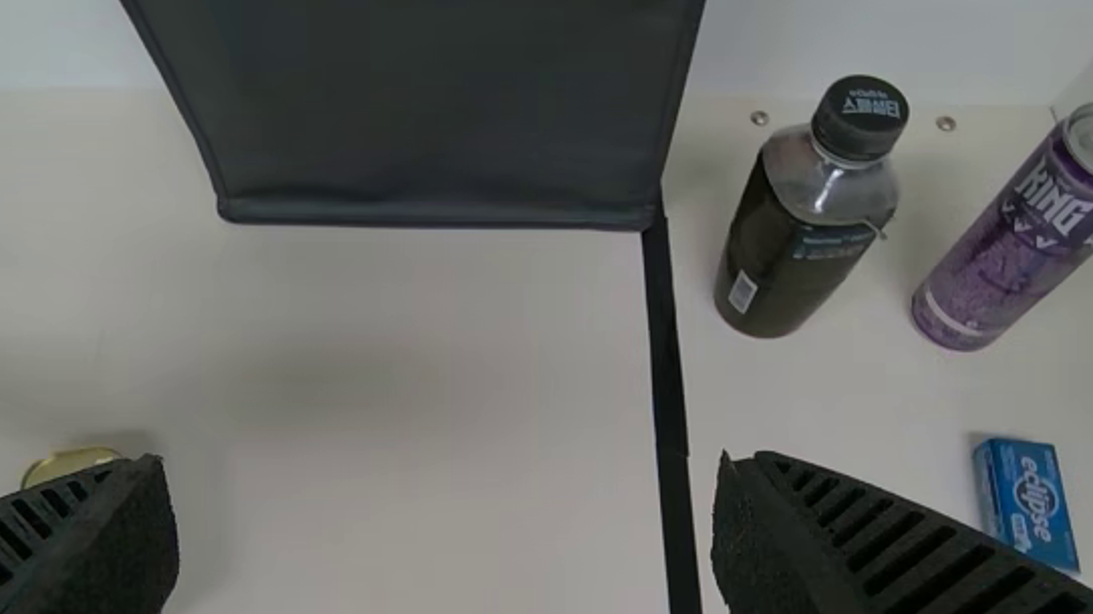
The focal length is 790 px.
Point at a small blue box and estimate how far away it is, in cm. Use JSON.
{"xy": [1025, 506], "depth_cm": 44.2}
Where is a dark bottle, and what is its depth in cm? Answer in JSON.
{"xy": [812, 214], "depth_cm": 39.9}
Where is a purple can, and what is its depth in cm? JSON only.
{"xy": [1033, 228], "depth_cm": 40.9}
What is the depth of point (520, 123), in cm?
46.7
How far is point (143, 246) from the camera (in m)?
0.532
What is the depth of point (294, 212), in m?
0.532
